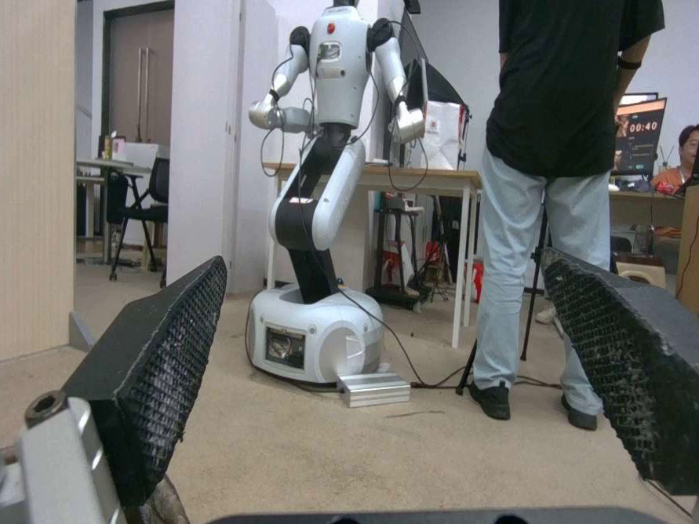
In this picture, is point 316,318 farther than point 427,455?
Yes

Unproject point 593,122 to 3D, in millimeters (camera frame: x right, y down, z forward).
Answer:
(740, -317, 1142)

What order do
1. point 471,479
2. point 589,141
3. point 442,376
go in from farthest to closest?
point 442,376 → point 589,141 → point 471,479

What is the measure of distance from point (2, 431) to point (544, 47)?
1.644m

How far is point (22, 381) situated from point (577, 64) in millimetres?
1802

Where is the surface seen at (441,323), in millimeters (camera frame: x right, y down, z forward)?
(531, 267, 2213)

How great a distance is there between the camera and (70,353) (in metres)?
1.382

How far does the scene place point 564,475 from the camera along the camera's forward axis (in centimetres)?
97.2

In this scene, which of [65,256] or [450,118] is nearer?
[65,256]

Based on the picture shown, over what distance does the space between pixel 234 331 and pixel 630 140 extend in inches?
90.79

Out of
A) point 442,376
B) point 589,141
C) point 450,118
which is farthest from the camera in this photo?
point 450,118

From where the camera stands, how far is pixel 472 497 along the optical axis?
0.873 metres

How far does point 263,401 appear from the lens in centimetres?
121.9

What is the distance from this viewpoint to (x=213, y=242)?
235.7 centimetres

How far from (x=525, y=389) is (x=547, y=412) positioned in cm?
18.0

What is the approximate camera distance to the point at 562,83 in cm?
111.8

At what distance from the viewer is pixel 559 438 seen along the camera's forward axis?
3.771 ft

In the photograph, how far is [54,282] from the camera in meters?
1.374

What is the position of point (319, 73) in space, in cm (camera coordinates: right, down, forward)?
(-13.2, -62.5, 167.7)

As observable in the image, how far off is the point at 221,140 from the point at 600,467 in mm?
2194

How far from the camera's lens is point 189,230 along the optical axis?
241.2cm

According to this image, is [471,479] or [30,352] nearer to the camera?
[471,479]

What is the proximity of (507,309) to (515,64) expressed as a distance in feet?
1.937
